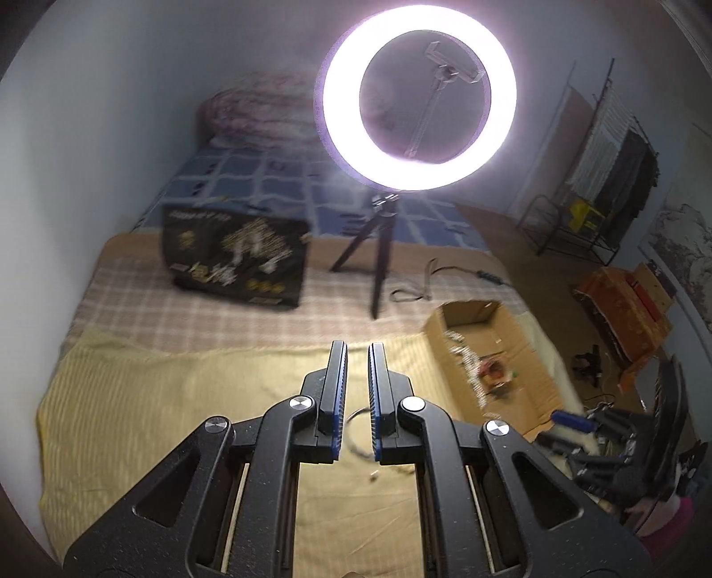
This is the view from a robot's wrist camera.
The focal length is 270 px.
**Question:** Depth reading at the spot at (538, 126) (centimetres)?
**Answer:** 147.6cm

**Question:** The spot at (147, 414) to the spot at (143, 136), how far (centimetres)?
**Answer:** 61.7cm

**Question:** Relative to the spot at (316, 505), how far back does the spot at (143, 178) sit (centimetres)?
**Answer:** 27.4cm

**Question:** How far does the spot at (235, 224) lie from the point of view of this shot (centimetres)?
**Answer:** 34.9cm

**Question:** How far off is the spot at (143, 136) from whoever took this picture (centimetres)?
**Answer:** 44.6cm

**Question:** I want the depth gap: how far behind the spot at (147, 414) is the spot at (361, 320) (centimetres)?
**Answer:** 21.4cm

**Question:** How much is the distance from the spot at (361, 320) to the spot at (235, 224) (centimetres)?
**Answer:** 24.7cm

